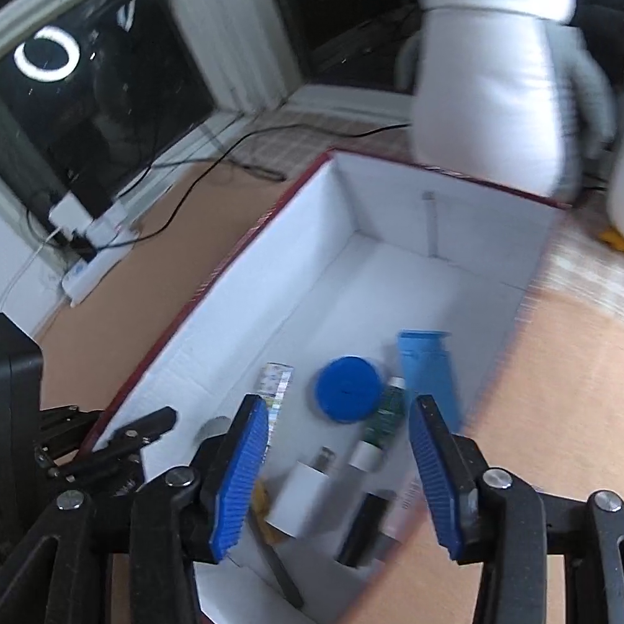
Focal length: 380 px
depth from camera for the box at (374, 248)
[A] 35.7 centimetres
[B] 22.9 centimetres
A
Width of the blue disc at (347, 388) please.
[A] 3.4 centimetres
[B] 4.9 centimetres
B
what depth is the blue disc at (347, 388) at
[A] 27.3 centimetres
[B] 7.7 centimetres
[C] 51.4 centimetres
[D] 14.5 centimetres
A
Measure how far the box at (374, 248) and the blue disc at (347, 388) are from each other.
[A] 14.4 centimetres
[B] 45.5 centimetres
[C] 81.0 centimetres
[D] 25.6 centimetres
A
